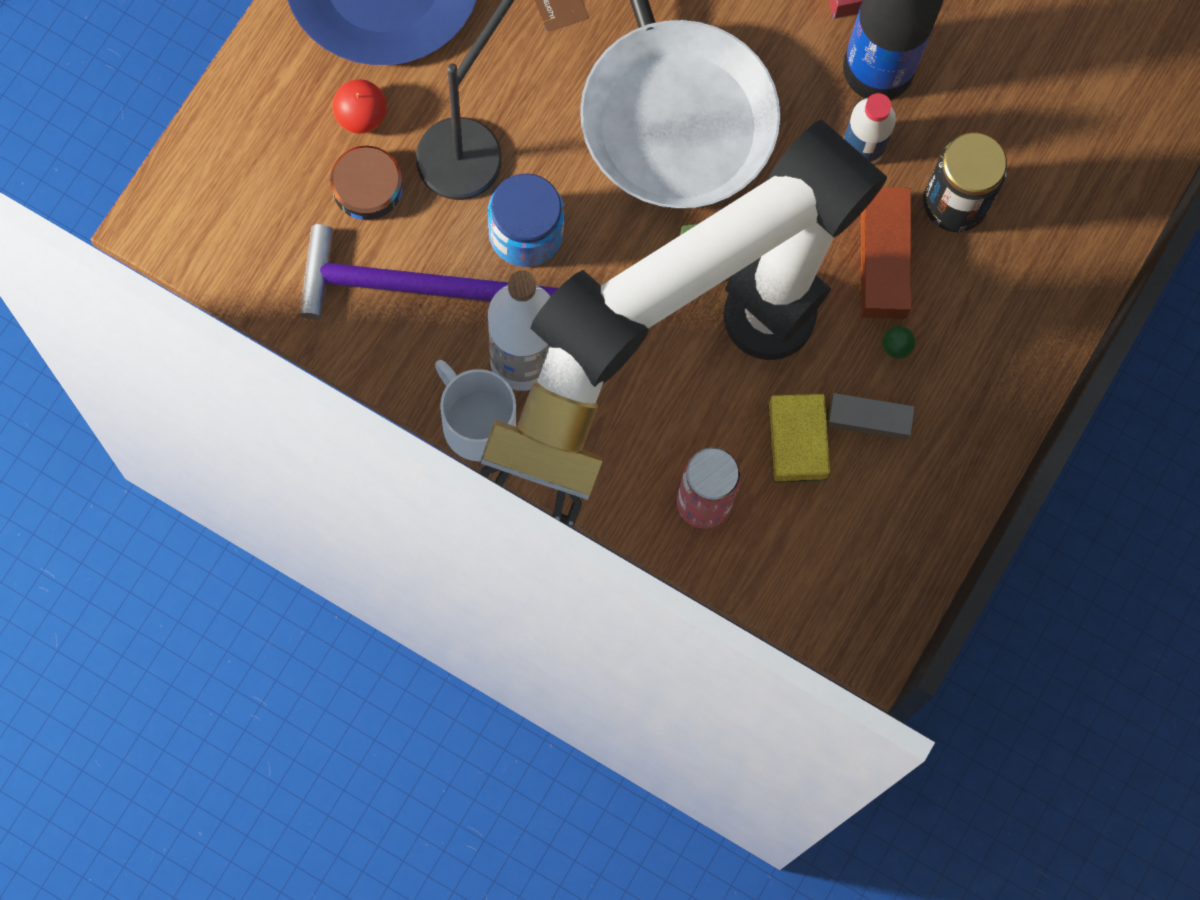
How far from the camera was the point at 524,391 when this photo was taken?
9.776 ft

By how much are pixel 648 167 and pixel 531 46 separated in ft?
0.695

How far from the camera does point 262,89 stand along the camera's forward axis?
3.060 meters

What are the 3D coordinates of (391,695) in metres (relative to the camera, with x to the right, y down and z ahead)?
(-0.306, 0.361, 3.698)

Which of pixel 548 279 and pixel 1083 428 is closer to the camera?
pixel 1083 428

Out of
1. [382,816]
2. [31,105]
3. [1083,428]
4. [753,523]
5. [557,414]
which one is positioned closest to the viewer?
[557,414]

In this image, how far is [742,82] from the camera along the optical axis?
3.070 metres

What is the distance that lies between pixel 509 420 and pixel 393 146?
1.217ft

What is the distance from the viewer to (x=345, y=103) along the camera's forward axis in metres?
2.999

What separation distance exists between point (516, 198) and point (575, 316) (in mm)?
416

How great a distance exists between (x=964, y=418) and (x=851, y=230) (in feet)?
0.875

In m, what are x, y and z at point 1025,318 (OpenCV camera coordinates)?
(0.510, -0.158, 3.019)

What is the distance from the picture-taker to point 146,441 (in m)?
3.277

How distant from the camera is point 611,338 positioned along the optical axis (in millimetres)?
2550

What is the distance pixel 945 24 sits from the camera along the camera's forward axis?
310.6 centimetres

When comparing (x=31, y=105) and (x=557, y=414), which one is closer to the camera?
(x=557, y=414)

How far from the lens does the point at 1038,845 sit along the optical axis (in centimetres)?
367.4
